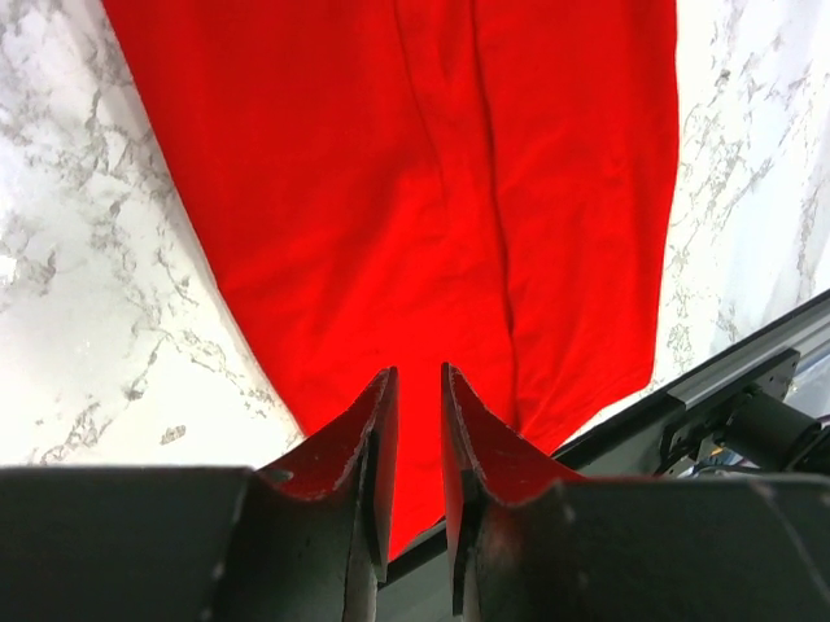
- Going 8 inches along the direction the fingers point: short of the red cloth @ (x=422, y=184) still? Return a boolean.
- false
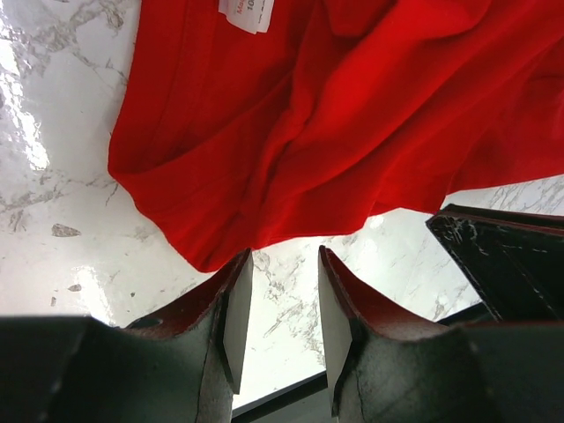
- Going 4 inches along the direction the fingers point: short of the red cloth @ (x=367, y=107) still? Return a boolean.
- false
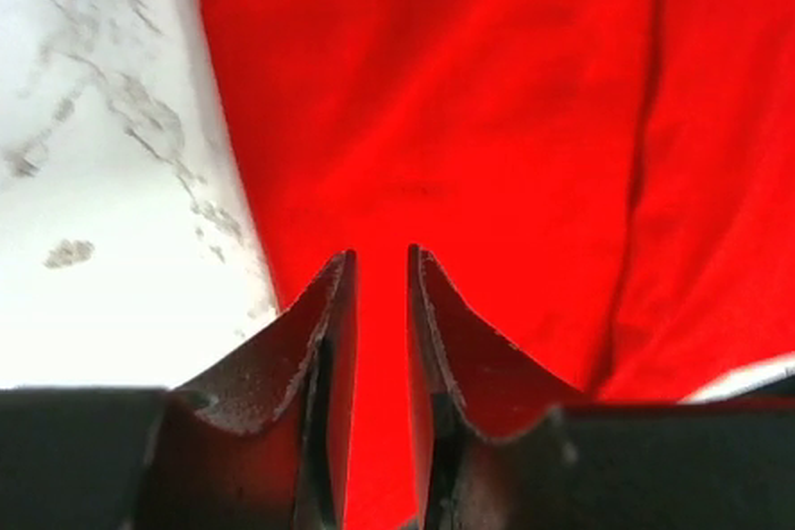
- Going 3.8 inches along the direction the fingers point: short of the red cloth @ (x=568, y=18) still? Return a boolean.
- false
